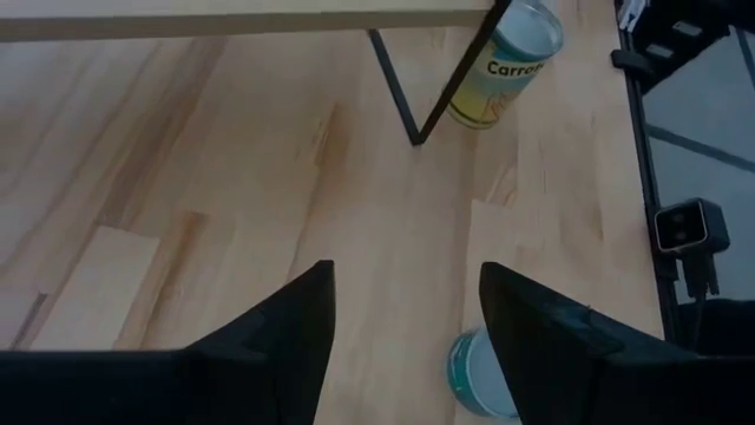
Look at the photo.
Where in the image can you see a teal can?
[478, 376]
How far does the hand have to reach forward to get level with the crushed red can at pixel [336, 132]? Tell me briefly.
There isn't a crushed red can in this view.
